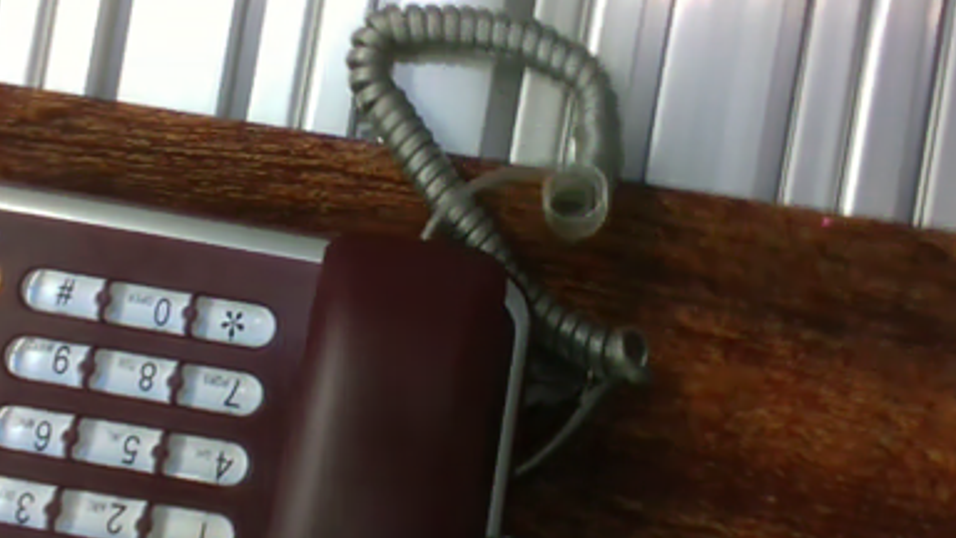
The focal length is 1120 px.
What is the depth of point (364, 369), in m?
0.29
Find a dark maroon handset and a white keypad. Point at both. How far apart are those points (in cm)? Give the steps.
Dark maroon handset: pixel (392, 481), depth ≈ 28.8 cm
White keypad: pixel (113, 444), depth ≈ 29.3 cm
Gap across the image ≈ 7.3 cm
Depth gap = 29.3 - 28.8 = 0.5 cm
Total distance = √(gap across the image² + depth gap²) = √(7.3² + 0.5²) = 7.3 cm
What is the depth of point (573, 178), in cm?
30.9
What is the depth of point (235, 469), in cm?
29.1
